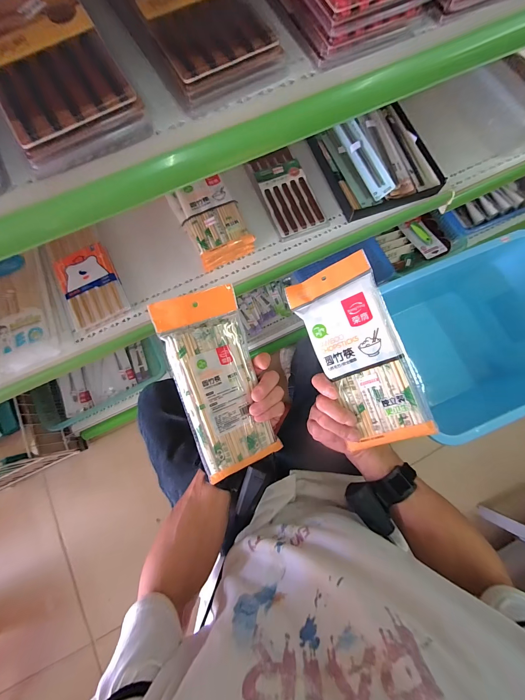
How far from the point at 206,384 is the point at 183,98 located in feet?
1.029

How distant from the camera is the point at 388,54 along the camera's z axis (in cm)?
30.6

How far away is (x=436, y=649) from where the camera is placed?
191mm

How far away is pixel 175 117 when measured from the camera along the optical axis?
0.280 metres

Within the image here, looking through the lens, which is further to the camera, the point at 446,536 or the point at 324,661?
the point at 446,536

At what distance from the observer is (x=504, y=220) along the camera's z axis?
3.392 ft

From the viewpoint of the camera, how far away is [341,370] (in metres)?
0.377

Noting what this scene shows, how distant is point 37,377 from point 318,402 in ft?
1.858

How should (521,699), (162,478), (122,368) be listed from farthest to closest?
1. (122,368)
2. (162,478)
3. (521,699)

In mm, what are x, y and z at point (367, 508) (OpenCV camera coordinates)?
(142, 213, 374)

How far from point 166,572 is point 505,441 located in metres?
1.284

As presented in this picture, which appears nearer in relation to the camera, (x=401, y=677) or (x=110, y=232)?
(x=401, y=677)

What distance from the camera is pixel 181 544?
35.9cm

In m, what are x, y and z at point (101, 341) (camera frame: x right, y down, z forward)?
(-0.340, -0.017, 0.586)

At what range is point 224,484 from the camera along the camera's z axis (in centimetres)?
39.1

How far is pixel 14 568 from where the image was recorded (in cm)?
106.3

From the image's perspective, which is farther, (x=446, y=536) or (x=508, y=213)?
(x=508, y=213)

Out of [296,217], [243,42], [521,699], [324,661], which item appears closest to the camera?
[521,699]

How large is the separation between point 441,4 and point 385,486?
22.49 inches

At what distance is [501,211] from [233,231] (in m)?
1.061

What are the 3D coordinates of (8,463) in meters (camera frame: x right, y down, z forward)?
(-0.743, 0.331, 0.811)

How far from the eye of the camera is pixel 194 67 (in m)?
0.262

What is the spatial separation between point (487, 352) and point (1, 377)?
124.9cm
